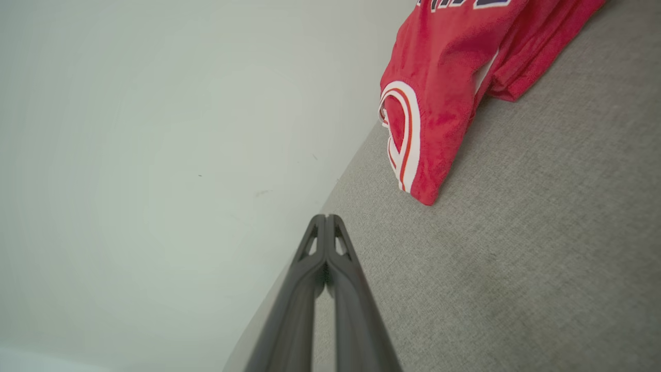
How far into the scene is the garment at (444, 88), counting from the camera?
162 mm.
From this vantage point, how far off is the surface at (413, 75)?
205 mm.
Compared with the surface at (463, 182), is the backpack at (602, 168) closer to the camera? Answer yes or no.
There isn't a backpack in this view.
